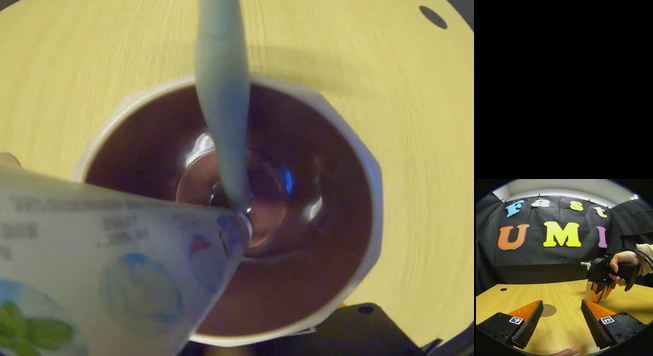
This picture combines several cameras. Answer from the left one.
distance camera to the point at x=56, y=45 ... 18cm.
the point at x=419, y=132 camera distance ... 18cm.
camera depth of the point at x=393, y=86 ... 19cm.
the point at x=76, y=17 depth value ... 18cm.
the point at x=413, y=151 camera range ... 18cm.
